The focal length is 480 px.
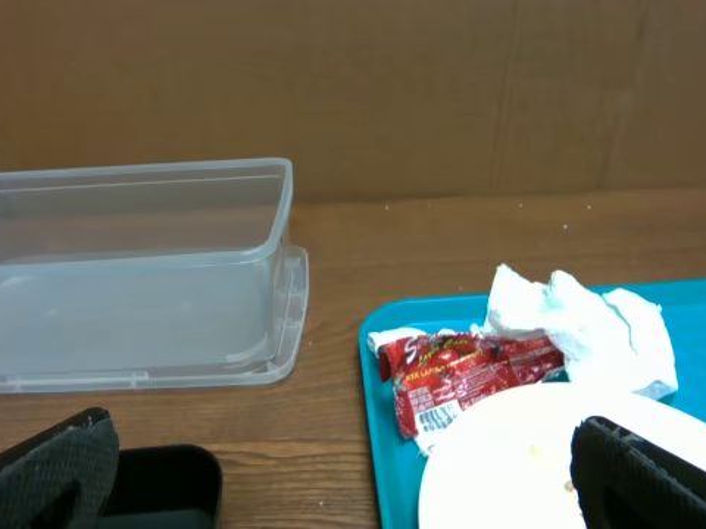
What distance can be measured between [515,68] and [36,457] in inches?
22.93

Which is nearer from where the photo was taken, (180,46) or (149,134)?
(180,46)

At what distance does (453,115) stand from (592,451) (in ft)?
1.738

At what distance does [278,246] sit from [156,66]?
35.5cm

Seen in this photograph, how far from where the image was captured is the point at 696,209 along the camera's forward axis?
0.563m

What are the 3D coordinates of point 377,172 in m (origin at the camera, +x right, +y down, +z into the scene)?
(0.030, -0.116, 0.606)

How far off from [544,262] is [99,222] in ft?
1.426

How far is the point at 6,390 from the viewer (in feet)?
1.115

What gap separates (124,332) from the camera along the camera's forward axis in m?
0.327

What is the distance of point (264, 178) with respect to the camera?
430mm

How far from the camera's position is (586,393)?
0.939 feet

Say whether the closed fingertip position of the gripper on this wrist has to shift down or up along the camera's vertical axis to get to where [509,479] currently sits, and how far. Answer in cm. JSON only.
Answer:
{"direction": "down", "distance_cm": 8.3}

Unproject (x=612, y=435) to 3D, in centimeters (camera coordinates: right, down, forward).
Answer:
(4.5, 3.0, 8.3)

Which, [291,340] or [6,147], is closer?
[291,340]

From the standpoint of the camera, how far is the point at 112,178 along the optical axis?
0.431 m

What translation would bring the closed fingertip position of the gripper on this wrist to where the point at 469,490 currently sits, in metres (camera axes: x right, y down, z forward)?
(0.062, 0.083, 0.152)

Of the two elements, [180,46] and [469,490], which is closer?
[469,490]

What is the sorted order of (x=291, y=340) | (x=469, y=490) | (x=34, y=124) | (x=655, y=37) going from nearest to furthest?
1. (x=469, y=490)
2. (x=291, y=340)
3. (x=655, y=37)
4. (x=34, y=124)

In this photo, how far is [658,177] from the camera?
0.610 metres

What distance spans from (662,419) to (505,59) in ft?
1.367

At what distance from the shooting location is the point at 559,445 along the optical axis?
275 mm

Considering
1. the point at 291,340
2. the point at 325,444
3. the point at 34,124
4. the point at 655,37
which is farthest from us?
the point at 34,124

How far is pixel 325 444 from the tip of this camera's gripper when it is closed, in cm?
21.3

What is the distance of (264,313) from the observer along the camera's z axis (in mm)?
322

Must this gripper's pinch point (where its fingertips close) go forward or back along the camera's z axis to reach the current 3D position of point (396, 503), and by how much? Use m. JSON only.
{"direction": "forward", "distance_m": 0.157}

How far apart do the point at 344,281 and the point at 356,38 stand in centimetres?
27.4

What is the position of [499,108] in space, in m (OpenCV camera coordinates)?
(0.173, -0.185, 0.565)
